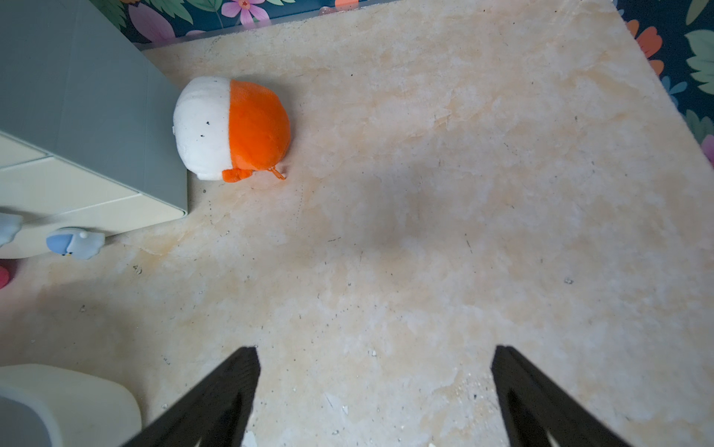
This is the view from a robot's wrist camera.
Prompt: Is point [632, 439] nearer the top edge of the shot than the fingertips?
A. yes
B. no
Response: B. no

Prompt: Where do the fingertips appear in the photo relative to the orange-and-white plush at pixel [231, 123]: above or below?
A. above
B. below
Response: B. below

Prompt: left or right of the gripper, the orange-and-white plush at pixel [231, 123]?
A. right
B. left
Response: B. left

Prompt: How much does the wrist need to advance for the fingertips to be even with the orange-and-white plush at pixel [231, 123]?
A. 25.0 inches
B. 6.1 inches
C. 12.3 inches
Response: B. 6.1 inches

